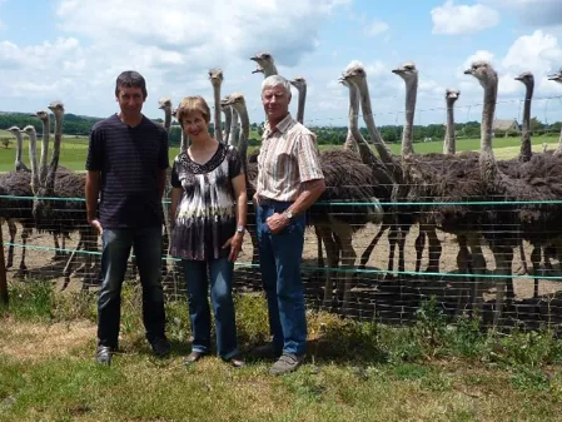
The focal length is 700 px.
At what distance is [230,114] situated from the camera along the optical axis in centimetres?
980

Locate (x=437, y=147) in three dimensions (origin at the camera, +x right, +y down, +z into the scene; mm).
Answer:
(3150, -1286, 14249)

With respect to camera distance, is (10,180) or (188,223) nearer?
(188,223)

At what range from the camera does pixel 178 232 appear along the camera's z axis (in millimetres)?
5052

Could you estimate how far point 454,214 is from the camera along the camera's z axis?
6.17 meters

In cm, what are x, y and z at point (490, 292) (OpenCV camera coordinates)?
(235, 91, 796)

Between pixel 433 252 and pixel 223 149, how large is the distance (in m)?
3.39

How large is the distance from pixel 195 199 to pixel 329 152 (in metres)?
2.98

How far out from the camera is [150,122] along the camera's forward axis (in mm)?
5245

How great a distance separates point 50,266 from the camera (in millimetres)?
10293

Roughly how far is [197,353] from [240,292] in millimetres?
2256

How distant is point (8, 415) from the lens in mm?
4419

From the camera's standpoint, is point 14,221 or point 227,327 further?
point 14,221

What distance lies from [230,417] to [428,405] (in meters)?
1.25

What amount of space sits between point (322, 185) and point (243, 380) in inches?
58.1

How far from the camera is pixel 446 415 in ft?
14.2

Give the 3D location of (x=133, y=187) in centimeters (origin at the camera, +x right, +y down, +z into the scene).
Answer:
(-108, -17, 512)

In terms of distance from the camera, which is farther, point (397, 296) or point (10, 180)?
point (10, 180)

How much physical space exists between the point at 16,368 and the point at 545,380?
12.4ft

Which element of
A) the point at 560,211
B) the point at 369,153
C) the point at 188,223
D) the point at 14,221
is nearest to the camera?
the point at 188,223

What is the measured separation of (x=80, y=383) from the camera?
4823mm

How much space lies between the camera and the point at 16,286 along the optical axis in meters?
7.21

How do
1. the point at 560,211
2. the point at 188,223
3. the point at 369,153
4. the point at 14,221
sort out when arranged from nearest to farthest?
the point at 188,223 < the point at 560,211 < the point at 369,153 < the point at 14,221
